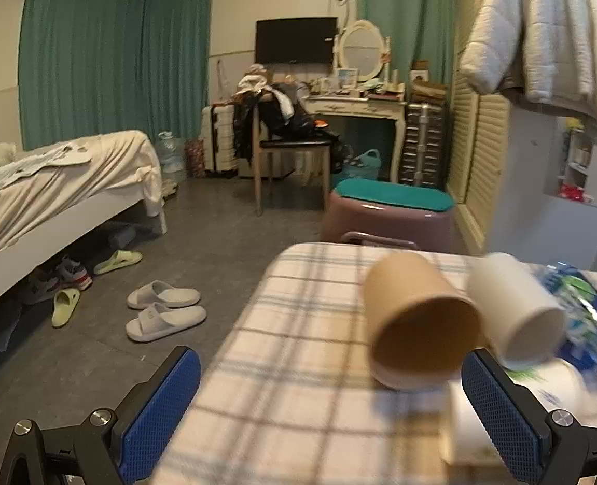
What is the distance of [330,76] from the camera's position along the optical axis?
243.8cm

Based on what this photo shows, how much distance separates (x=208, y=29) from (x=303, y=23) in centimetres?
101.8

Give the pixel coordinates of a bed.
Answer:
(30,205)

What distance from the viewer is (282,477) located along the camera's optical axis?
0.15m

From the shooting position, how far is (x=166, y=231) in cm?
174.8

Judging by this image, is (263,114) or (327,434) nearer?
(327,434)

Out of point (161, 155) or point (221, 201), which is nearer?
point (221, 201)

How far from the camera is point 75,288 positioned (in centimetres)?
117.2

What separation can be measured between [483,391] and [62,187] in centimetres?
139.8

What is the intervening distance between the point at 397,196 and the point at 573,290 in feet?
1.96

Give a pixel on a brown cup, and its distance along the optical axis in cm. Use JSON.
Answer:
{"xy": [416, 318], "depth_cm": 26.6}

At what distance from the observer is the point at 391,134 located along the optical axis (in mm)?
2270

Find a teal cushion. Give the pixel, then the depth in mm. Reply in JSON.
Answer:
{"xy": [393, 196], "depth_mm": 787}

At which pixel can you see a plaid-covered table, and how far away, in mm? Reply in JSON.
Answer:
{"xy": [289, 447], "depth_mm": 175}

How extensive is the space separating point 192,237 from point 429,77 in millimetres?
2156

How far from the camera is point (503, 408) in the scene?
68 millimetres

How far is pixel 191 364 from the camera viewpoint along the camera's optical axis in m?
0.10

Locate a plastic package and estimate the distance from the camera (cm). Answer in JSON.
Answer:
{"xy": [575, 313], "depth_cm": 20.0}

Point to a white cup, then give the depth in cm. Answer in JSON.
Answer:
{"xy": [516, 311], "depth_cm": 15.9}

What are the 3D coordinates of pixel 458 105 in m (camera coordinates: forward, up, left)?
(1.968, 1.025, -1.140)

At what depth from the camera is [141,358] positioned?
88.3cm

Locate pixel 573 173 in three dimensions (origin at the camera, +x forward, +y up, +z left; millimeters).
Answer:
(2102, 698, -2533)

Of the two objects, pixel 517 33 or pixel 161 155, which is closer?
pixel 517 33
